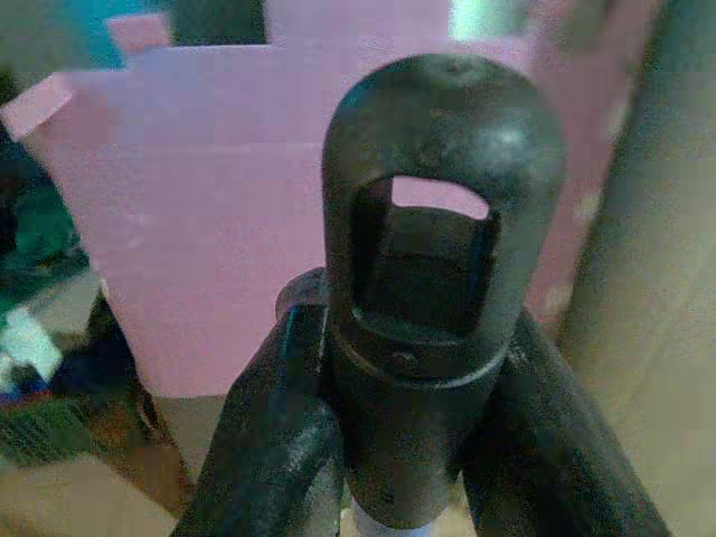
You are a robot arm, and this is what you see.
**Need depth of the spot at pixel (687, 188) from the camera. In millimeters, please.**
461 millimeters.

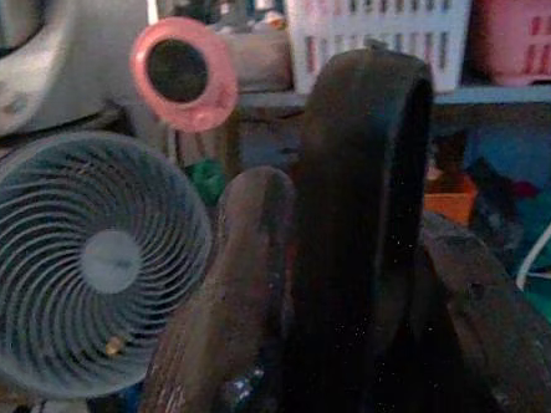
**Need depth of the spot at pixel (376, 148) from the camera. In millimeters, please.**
61 millimeters.

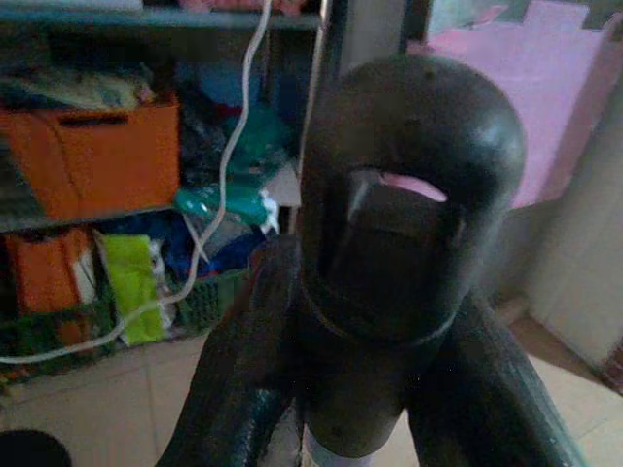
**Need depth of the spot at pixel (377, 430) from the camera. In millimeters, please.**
78 millimeters.

